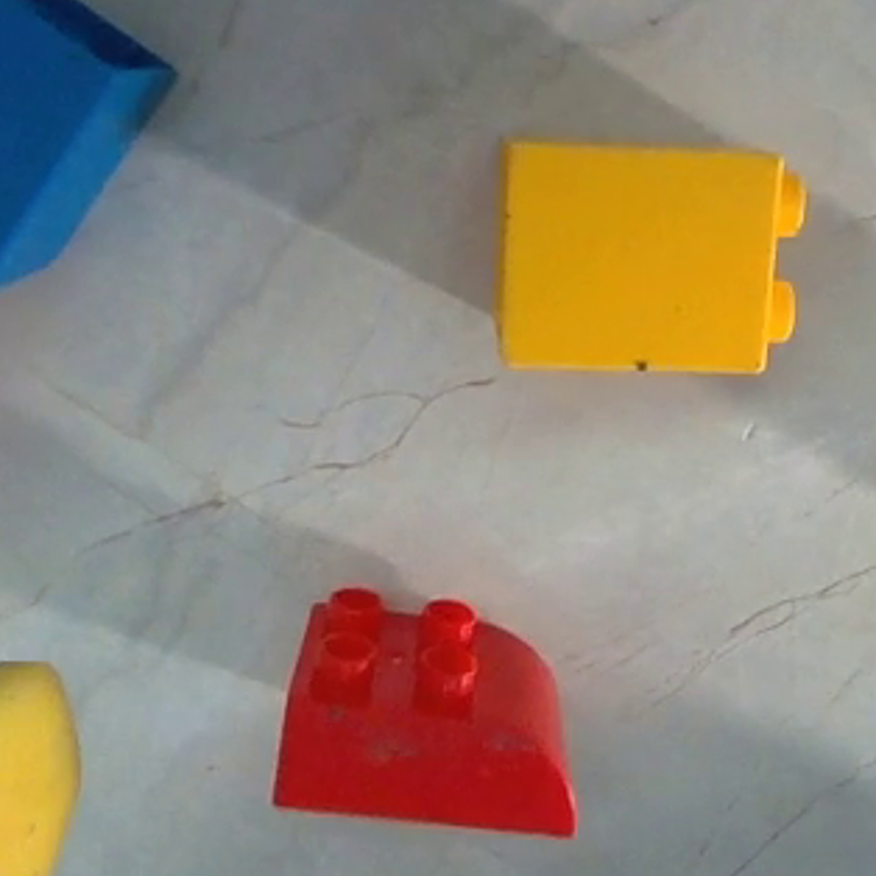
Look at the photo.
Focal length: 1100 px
the red rounded brick at <425, 718> real width (cm) ... 4.6
the yellow brick at <643, 258> est. width (cm) ... 3.9
depth reading for the yellow brick at <643, 258> (cm) ... 15.3
the red rounded brick at <425, 718> / the yellow brick at <643, 258> distance (cm) ... 7.8
sensor-to-red rounded brick at <425, 718> distance (cm) ... 16.7
